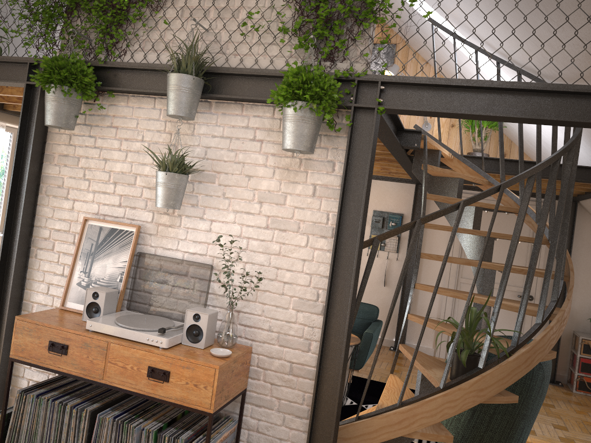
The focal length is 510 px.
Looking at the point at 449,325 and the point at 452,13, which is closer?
the point at 449,325

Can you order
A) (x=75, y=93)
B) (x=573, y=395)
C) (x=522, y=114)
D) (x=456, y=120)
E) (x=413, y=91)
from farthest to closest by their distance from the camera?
(x=456, y=120) > (x=573, y=395) > (x=75, y=93) > (x=413, y=91) > (x=522, y=114)

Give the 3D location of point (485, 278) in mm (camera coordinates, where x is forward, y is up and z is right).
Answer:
(3665, -563, 1363)

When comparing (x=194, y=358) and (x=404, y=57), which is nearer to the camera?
(x=194, y=358)

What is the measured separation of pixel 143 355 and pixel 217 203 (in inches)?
36.6

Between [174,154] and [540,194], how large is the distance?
9.46ft

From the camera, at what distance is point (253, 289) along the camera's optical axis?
2.93 meters

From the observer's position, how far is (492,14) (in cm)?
406

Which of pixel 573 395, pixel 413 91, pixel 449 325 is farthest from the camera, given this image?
pixel 573 395

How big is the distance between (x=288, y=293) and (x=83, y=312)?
119 centimetres

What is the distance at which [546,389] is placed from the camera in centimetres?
386

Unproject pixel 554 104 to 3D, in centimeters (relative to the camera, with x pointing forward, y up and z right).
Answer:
(248, 46, 126)

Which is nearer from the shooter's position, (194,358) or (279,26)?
(194,358)

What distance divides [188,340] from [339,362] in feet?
2.66

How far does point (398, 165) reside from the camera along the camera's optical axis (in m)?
5.74

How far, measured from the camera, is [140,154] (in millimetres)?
3207

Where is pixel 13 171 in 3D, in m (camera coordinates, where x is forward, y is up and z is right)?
(3.38, 0.19, -1.86)

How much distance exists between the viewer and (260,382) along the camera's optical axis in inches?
114

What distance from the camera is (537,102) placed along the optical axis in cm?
251

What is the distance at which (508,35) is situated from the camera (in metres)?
4.13

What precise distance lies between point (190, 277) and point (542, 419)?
416 cm

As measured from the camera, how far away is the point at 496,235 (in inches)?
152

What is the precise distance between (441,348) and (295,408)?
479cm
